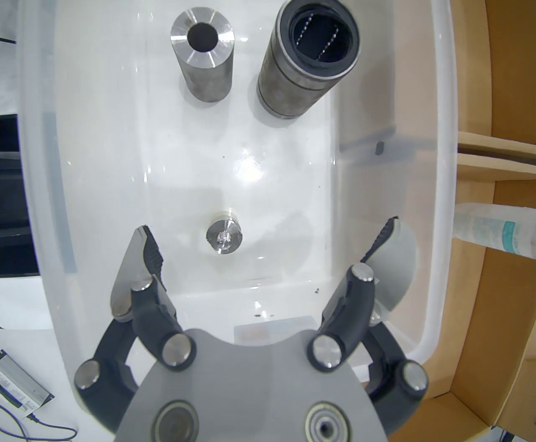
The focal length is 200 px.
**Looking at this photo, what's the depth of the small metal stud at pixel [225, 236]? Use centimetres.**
I'd say 13.5 centimetres.

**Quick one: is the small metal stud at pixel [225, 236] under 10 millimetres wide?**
No

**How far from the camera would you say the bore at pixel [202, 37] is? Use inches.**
The camera is 4.7 inches from the bore at pixel [202, 37].

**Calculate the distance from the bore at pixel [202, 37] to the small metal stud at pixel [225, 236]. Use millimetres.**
About 127 millimetres, straight-line.

